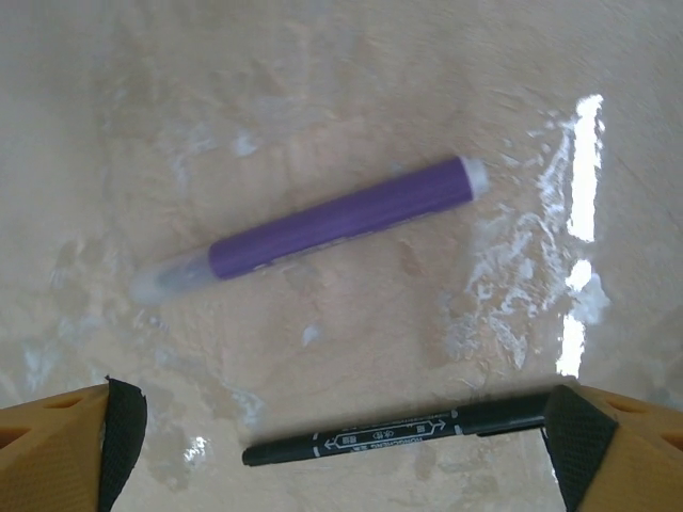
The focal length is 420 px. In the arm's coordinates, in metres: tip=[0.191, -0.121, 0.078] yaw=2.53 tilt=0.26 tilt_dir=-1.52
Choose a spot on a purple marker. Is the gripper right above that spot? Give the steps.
Purple marker: pixel (320, 229)
Going straight down, the gripper lands at: (375, 304)
Error right in the picture ≈ -0.019 m
Error up in the picture ≈ 0.031 m
Picture right, in the arm's axes = (cos(yaw), sin(yaw)) = (cos(2.53), sin(2.53)) = (-0.819, 0.574)
Picture up, in the arm's axes = (-sin(yaw), cos(yaw)) = (-0.574, -0.819)
Move = error right × picture right + error up × picture up = -0.019 × (-0.819, 0.574) + 0.031 × (-0.574, -0.819) = (-0.002, -0.036) m
New position = tip + move = (0.191, -0.121) + (-0.002, -0.036) = (0.189, -0.157) m
Distance to move = √((-0.002)² + (-0.036)²) = 0.036 m
Lined up (within 0.02 m)? 0.036 ≥ 0.02, so no
